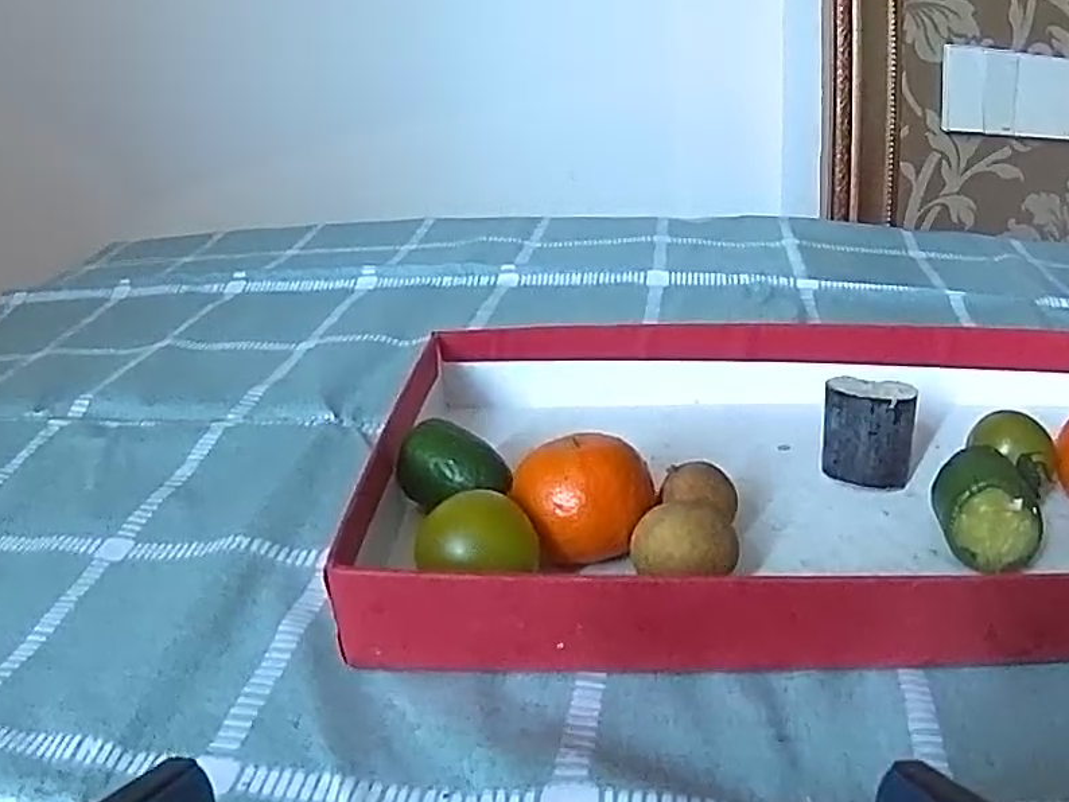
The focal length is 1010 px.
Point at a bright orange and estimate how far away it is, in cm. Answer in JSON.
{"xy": [584, 489], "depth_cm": 29.9}
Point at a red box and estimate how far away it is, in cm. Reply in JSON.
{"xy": [719, 390], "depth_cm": 41.9}
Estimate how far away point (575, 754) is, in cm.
24.4
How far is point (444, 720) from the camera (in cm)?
25.8
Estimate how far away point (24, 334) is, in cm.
58.2
